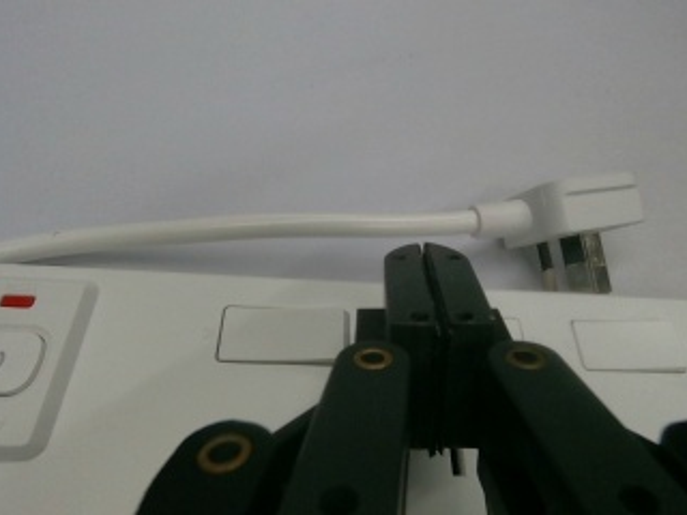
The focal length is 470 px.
Tell which is farther away: the spot at [376, 312] or the plug at [574, 211].
Answer:
The plug at [574, 211].
How much distance separates the camera from the spot at [464, 344]? Round it.
Answer:
Approximately 8 cm.
I need the actual distance from the plug at [574, 211] to the spot at [464, 344], not the on-screen one. Round it.
Answer:
Approximately 8 cm.
Is distance camera to the spot at [198, 142] smaller than 20 cm?
Answer:
Yep.
